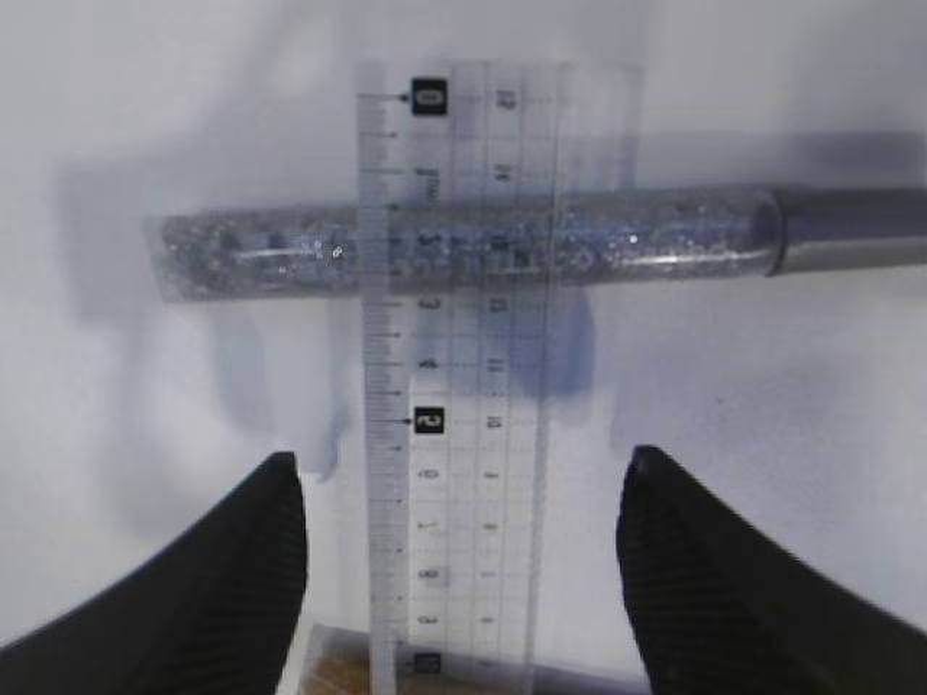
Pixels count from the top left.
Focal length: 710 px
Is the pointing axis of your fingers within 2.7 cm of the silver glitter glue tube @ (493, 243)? nope
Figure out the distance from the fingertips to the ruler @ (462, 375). The ruler @ (462, 375) is located 1.7 cm from the end effector's fingertips.
